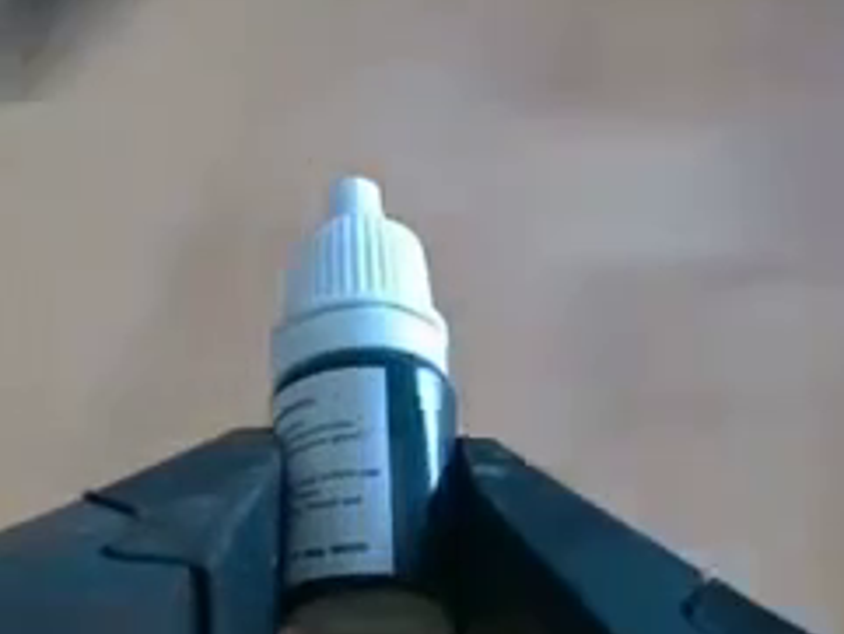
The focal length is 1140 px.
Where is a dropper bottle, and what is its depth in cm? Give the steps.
Location: (358, 348)
Edge pixels: (274, 415), (453, 415)
Size in the image = 453 − 274 = 179 px
Real size ≈ 1.6 cm
Distance = focal length × real size ÷ size in the image = 1140 × 1.6 ÷ 179 = 10.2 cm
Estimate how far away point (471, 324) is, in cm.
26.3
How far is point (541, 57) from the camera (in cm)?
31.3
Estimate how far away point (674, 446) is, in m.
0.245
